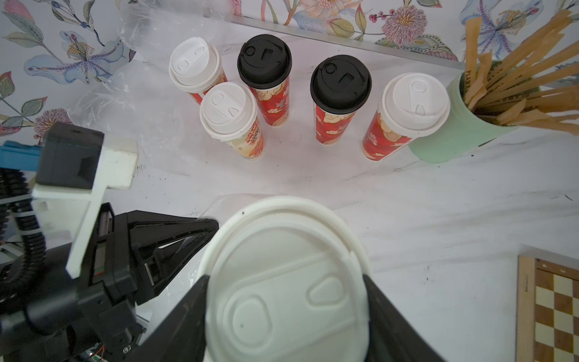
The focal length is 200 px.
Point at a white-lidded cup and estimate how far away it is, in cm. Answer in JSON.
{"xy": [228, 111], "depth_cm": 29.8}
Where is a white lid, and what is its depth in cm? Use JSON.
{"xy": [415, 102], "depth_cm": 27.0}
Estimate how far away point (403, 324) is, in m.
0.07
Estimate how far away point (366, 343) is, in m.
0.08
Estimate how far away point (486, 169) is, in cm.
41.2
